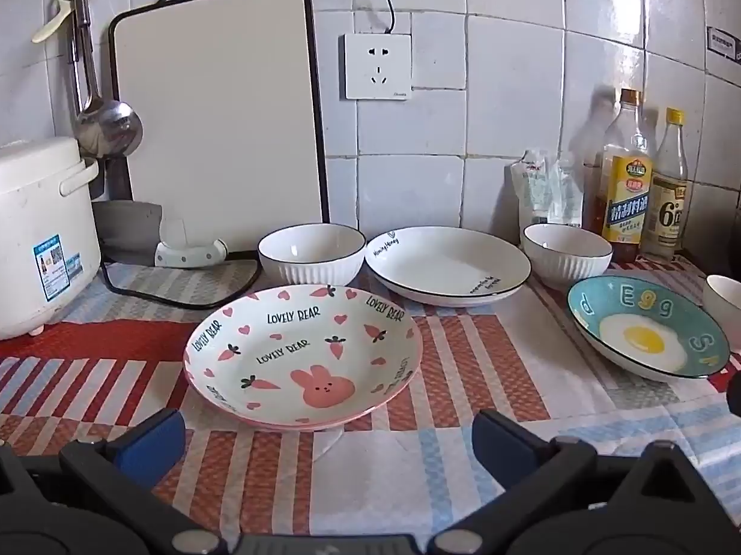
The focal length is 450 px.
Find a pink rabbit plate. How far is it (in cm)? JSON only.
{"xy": [296, 356], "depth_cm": 40.0}
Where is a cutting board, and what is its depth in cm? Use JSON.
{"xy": [217, 71], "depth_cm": 50.2}
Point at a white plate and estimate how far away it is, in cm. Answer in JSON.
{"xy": [450, 266], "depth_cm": 54.7}
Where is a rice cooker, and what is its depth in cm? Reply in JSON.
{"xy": [3, 228], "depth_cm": 37.4}
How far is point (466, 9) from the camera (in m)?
0.474
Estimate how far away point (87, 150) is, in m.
0.506
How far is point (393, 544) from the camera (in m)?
0.060
